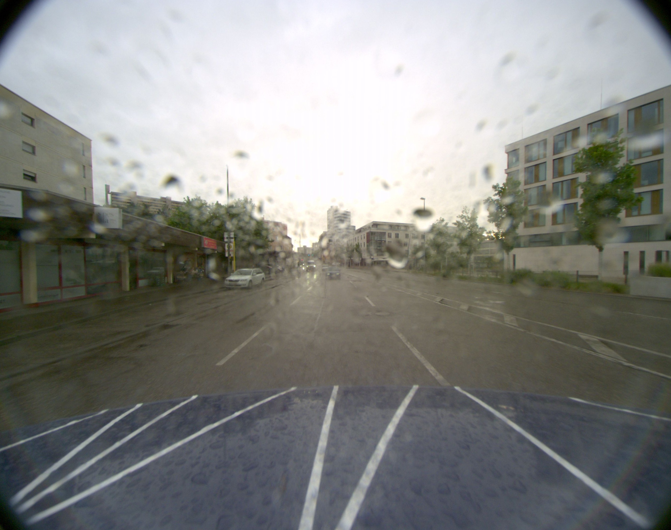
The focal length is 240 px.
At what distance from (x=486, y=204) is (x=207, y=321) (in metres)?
19.0

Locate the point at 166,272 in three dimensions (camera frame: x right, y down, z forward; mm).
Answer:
(-13587, 356, 18831)

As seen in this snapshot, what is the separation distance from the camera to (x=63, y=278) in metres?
10.3

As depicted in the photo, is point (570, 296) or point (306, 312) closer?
point (306, 312)

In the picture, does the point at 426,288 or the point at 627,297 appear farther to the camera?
the point at 426,288

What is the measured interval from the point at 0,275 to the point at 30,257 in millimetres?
995

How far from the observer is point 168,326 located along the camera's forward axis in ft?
23.8

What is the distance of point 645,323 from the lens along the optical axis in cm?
593

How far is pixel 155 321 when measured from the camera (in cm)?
777

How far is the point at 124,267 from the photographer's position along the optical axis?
546 inches

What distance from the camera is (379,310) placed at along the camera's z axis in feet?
28.1

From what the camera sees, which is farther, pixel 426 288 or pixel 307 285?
pixel 307 285

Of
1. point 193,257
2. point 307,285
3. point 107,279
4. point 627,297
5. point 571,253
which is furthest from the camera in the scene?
point 571,253

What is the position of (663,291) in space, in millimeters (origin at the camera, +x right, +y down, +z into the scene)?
(11839, 870, 8545)

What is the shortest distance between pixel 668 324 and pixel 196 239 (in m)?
24.0

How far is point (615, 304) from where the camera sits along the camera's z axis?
27.9 feet

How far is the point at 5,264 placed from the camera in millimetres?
8281

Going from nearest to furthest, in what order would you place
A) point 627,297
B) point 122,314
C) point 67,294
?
point 122,314
point 627,297
point 67,294

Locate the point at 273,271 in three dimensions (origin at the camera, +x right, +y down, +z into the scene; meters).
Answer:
(-10.62, 0.63, 39.70)

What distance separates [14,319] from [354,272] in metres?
35.2

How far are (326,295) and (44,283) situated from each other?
1194cm

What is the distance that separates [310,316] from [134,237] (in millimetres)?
10353

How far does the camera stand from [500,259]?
73671 mm
